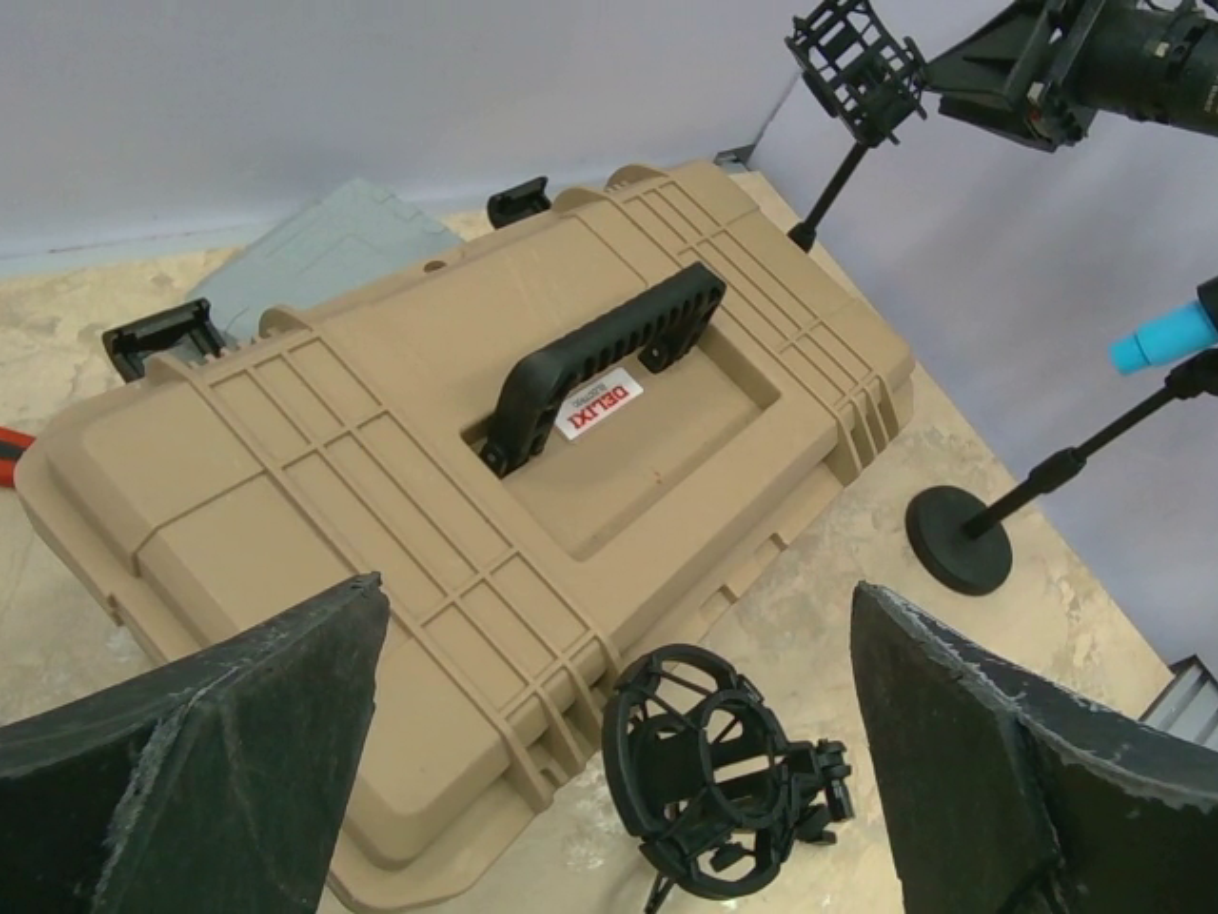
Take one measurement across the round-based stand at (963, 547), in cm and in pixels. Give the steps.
True size ≈ 10.8 cm
Opposite edges: (919, 493), (996, 587)
Size in the image = √((996 - 919)² + (587 - 493)²) = 122 px
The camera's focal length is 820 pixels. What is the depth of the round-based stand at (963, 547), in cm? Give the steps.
Depth = focal length × true size / size in the image = 820 × 10.8 / 122 = 72.6 cm
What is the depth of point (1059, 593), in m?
0.78
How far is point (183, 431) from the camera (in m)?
0.31
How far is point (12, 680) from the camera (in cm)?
43.0
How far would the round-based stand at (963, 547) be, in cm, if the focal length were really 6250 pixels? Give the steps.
Depth = focal length × true size / size in the image = 6250 × 10.8 / 122 = 553.3 cm
